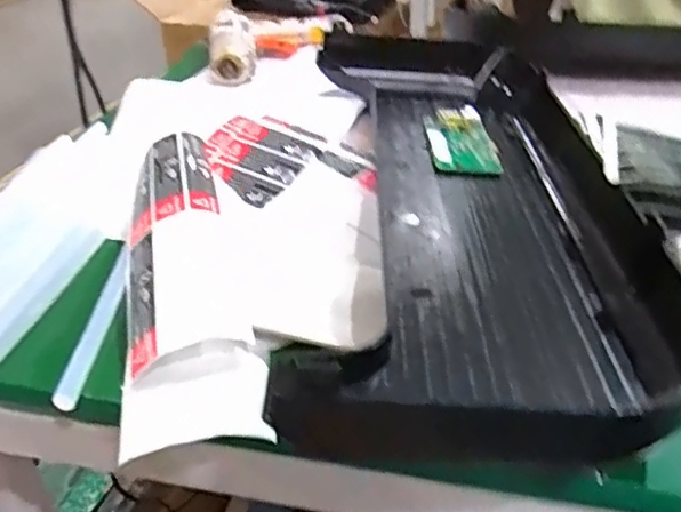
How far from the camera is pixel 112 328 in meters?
0.419

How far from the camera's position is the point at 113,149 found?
1.928 ft

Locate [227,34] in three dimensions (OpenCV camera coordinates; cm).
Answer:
(-12.2, -24.0, 77.2)

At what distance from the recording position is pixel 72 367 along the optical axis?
1.246 ft

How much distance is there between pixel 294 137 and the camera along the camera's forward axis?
0.554 metres

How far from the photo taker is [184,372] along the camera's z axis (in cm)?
37.2

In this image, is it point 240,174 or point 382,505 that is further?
point 240,174

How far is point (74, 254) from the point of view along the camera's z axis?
47.3 centimetres

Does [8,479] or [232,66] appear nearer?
[8,479]

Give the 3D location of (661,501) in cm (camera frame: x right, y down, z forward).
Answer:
(14.0, 10.7, 31.0)

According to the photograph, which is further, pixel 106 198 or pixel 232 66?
pixel 232 66

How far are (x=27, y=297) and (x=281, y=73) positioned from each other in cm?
43.0

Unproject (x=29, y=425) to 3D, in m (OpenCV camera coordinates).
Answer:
(-0.178, 0.097, 0.406)

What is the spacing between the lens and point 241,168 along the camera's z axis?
0.539m

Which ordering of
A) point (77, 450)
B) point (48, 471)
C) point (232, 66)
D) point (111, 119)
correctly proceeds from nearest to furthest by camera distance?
point (77, 450), point (111, 119), point (232, 66), point (48, 471)

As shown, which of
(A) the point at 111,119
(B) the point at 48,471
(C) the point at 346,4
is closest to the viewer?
(A) the point at 111,119

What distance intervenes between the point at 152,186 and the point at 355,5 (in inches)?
64.42

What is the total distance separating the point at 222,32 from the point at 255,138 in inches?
10.93

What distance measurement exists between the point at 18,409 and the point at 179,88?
382 mm

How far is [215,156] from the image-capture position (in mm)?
561

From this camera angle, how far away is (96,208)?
0.510 metres

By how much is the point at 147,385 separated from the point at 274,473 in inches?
3.20

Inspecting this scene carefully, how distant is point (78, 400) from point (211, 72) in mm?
430
